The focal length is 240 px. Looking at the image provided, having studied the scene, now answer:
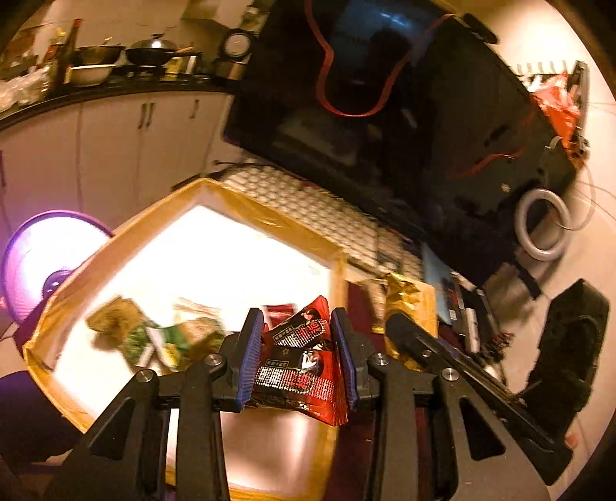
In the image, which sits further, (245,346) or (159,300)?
(159,300)

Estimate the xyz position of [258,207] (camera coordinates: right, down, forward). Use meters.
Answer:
(-0.054, -0.065, 0.328)

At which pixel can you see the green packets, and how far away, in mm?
[153, 335], 143 mm

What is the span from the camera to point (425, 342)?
4.71 inches

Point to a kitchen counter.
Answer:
(107, 88)

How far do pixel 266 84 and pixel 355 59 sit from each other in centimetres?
16.3

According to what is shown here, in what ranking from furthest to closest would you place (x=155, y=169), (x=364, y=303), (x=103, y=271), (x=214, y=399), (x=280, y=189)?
1. (x=155, y=169)
2. (x=280, y=189)
3. (x=364, y=303)
4. (x=103, y=271)
5. (x=214, y=399)

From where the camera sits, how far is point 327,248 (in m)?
0.339

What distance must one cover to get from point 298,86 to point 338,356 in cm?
41.2

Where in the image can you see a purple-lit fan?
(42,262)

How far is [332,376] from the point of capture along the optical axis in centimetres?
9.3

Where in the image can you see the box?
(184,200)

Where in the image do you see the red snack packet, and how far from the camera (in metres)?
(298, 362), 0.097 metres

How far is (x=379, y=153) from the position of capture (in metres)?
0.384

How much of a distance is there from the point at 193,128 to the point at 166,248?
4.484 feet

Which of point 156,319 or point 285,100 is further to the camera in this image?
point 285,100

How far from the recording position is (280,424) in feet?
0.527

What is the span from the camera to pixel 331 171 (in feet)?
1.412

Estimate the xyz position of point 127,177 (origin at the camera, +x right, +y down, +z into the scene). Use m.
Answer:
(-0.856, -0.384, 0.930)

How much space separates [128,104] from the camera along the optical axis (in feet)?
2.179

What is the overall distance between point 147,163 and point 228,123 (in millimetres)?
948

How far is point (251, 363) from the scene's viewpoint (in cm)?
8.5
